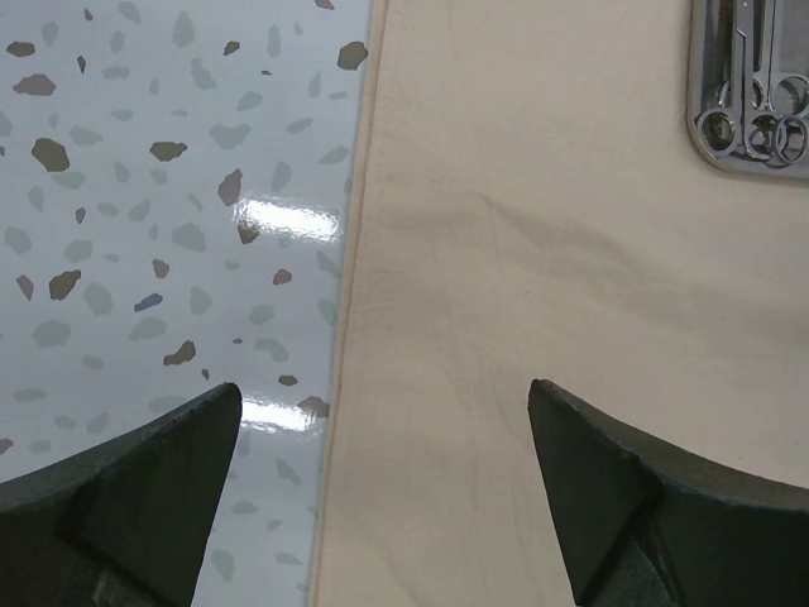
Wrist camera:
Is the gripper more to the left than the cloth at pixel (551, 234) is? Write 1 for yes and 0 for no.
1
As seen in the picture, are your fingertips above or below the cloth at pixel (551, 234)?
below
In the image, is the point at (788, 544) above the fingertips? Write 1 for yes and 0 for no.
0
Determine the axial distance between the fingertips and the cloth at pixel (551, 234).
140 millimeters
